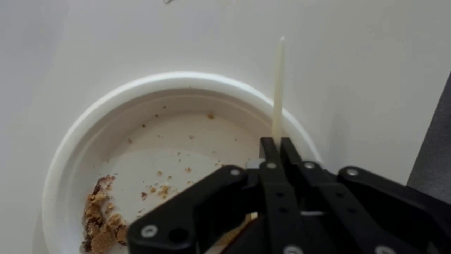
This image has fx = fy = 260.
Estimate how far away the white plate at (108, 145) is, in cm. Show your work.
Actual size ≈ 17.9 cm
Opposite edges: (42, 199), (253, 88)
Apparent size = √((253 - 42)² + (199 - 88)²) = 238 px
Depth = focal length × actual size / apparent size = 260 × 17.9 / 238 = 19.6 cm
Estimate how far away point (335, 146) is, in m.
0.214
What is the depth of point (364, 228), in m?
0.078
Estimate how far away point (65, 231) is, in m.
0.199
